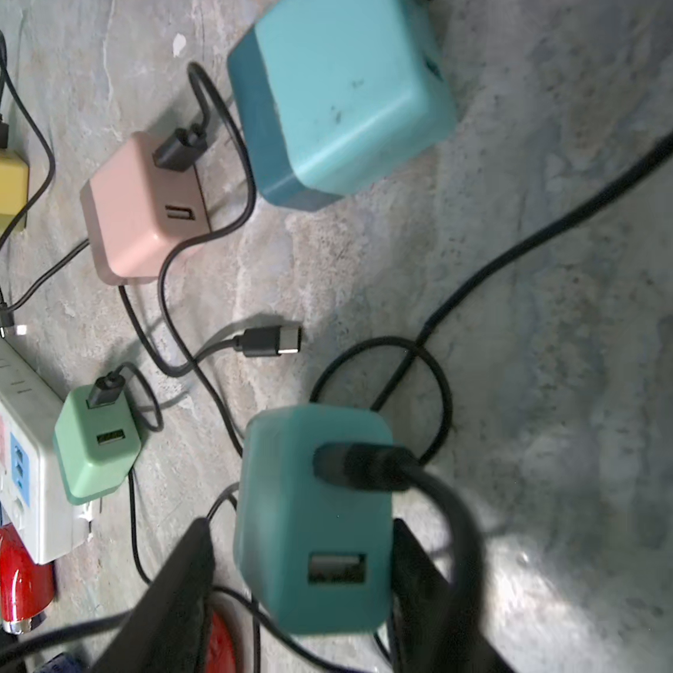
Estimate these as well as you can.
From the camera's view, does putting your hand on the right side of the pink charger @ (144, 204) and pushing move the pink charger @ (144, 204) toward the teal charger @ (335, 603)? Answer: no
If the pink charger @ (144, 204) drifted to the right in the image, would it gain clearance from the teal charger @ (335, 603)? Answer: no
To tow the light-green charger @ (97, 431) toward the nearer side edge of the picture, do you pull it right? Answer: no
